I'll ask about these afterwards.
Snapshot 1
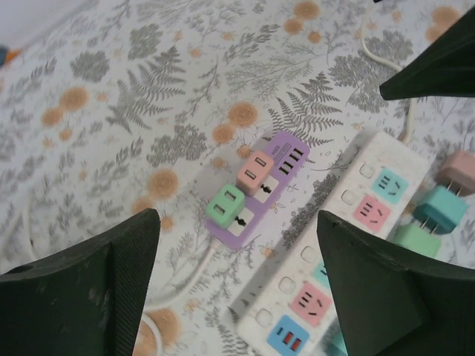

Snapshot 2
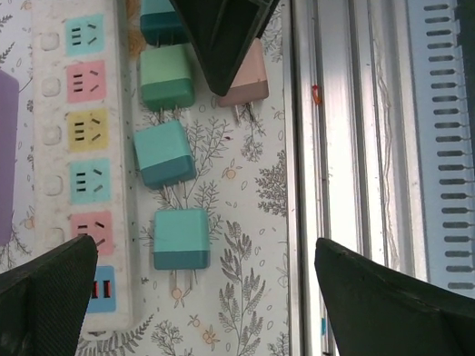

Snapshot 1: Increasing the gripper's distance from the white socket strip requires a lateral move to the left.
